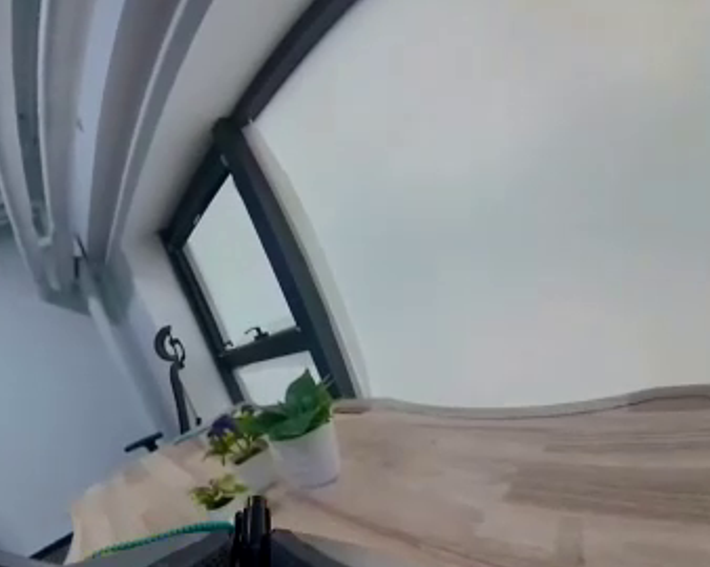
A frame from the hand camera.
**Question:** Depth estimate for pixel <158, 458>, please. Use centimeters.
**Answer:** Around 77.4 cm.

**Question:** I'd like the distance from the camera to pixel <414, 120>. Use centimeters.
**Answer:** It's 89.1 cm away.

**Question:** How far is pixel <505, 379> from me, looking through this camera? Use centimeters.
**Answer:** Approximately 89.4 cm.

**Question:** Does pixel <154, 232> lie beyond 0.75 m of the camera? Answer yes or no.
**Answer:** Yes.

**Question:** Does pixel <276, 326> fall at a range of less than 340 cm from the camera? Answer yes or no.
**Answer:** Yes.

